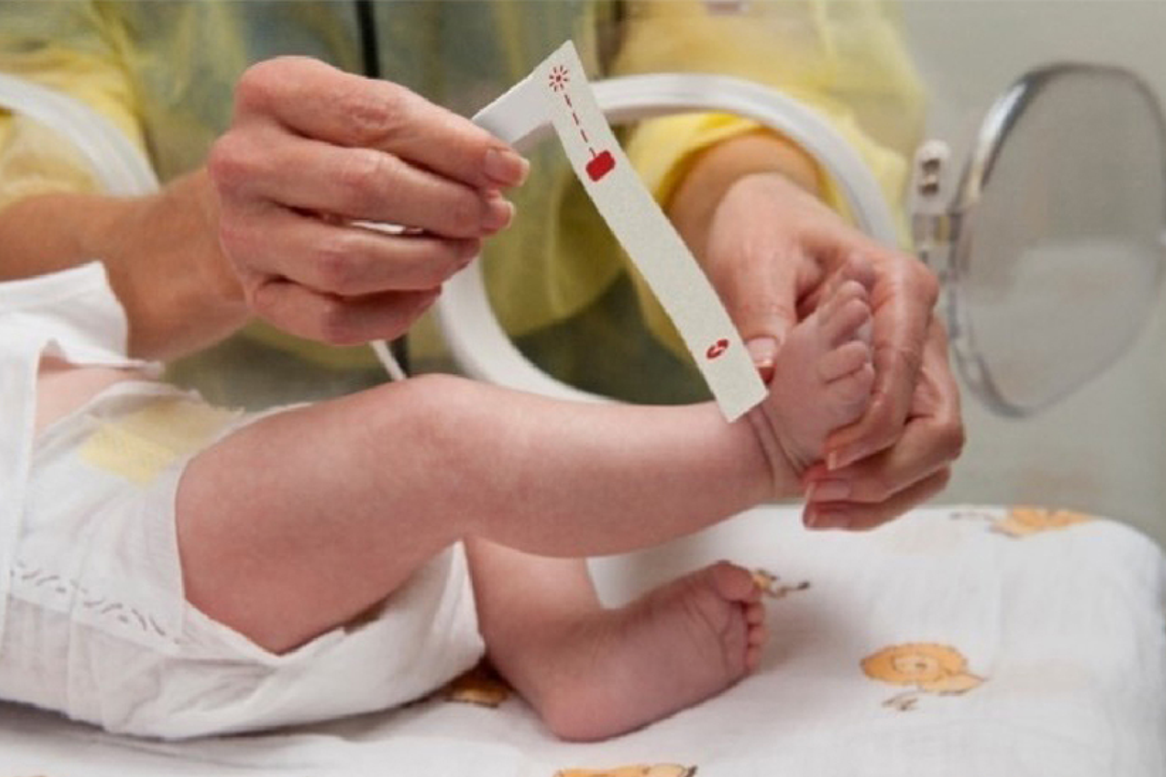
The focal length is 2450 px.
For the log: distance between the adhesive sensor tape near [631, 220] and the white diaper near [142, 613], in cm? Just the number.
16.6
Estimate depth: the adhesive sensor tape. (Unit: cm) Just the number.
54.8
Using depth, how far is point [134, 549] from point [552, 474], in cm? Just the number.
10.8
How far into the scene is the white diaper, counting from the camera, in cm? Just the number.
61.6
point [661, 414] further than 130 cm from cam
no
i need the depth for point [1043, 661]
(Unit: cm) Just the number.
64.0
